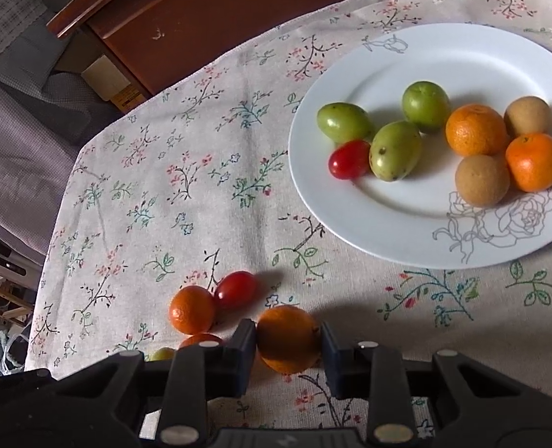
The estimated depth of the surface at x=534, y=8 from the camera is 8.7 in.
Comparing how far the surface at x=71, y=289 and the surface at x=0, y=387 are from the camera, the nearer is the surface at x=0, y=387.
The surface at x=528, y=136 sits 5.8 in from the camera.
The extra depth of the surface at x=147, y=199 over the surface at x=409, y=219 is 5.2 in.
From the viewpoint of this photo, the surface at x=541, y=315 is 5.2 in away.
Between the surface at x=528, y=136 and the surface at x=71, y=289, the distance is 14.8 in.
